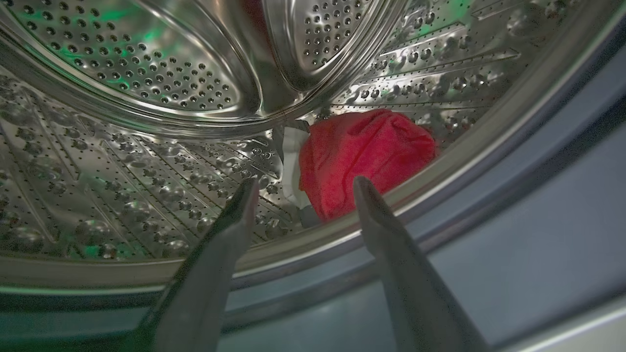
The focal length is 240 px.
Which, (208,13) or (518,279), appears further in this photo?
(208,13)

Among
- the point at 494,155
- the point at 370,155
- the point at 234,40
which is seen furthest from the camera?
the point at 234,40

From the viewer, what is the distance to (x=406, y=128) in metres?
0.25

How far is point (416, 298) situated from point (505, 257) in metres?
0.10

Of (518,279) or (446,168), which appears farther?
(446,168)

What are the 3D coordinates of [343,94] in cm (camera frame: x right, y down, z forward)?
(5.5, -13.1, 41.5)

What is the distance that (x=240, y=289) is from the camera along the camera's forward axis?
0.15 metres

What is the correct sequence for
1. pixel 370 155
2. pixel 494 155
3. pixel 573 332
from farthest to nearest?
pixel 370 155
pixel 494 155
pixel 573 332

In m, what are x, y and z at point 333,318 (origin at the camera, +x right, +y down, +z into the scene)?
(0.014, 0.091, 0.146)

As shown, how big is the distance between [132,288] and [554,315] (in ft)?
0.71

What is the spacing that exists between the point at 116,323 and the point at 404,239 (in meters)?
0.15

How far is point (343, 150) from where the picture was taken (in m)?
0.24

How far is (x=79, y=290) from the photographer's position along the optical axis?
0.385 ft

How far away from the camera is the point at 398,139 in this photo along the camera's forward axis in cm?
24.4

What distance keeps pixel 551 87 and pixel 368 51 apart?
0.31 m

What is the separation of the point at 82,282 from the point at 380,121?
10.07 inches

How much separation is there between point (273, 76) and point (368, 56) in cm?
16.0

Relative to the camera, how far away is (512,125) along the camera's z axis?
0.468ft

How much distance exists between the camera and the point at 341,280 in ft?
0.53

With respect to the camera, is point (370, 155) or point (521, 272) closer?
point (521, 272)

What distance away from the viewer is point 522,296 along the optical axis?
0.378 ft

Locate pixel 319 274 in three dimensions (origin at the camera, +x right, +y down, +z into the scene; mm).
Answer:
(6, 73, 167)

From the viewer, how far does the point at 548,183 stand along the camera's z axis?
4.73 inches
